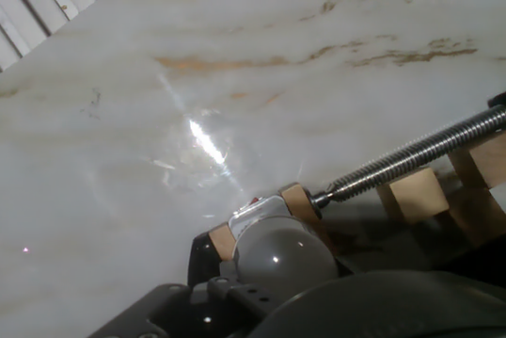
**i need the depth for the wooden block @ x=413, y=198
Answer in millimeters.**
277 millimeters.

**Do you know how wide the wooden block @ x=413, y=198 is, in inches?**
1.5 inches.

